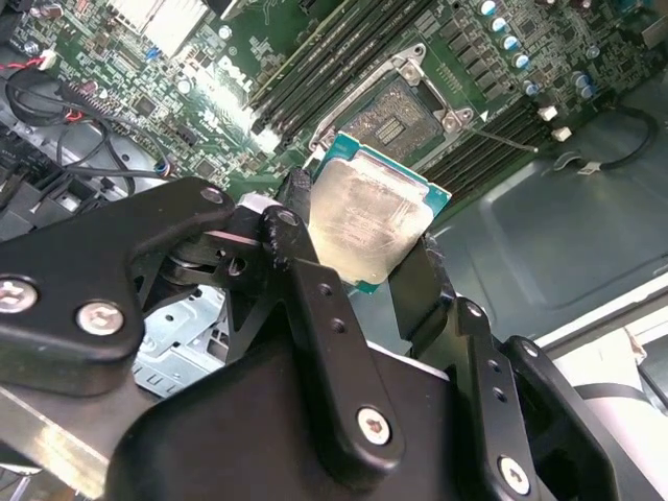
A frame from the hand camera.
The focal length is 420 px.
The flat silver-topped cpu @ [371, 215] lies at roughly 142 mm from the camera.
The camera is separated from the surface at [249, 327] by 99 mm.
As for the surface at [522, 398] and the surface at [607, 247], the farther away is the surface at [607, 247].
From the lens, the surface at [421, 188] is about 140 mm away.
